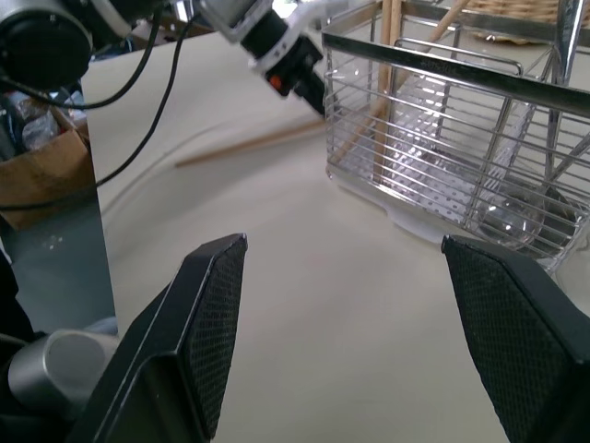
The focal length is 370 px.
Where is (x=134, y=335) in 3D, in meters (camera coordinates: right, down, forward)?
(-0.026, 0.019, 0.060)

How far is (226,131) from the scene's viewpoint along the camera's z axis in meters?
0.43

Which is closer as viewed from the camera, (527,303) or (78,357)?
(527,303)

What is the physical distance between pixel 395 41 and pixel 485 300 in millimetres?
261

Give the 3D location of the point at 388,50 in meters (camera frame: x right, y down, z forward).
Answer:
(0.058, -0.101, 0.213)

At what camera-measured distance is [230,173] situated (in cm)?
37.5

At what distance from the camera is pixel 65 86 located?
0.29m

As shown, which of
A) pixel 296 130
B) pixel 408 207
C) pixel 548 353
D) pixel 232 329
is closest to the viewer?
pixel 548 353

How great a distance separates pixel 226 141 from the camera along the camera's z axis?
1.361 ft

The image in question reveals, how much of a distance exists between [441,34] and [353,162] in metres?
0.12

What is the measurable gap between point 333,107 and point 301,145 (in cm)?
9.8

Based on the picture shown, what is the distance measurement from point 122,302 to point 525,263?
0.928 feet

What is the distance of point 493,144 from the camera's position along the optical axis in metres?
0.22

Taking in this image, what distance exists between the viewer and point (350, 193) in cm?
33.7

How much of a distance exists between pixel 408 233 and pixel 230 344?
0.24 meters

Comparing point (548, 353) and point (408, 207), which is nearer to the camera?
point (548, 353)

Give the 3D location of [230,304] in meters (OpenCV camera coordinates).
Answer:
(-0.014, 0.019, 0.083)

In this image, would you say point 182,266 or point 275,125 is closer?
point 182,266

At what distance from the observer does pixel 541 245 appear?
24.7 cm

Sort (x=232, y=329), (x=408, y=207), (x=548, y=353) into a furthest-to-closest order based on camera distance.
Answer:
(x=408, y=207) > (x=232, y=329) > (x=548, y=353)

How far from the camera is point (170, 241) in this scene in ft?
1.04

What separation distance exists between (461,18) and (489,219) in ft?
0.46

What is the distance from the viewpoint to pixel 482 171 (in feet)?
0.77
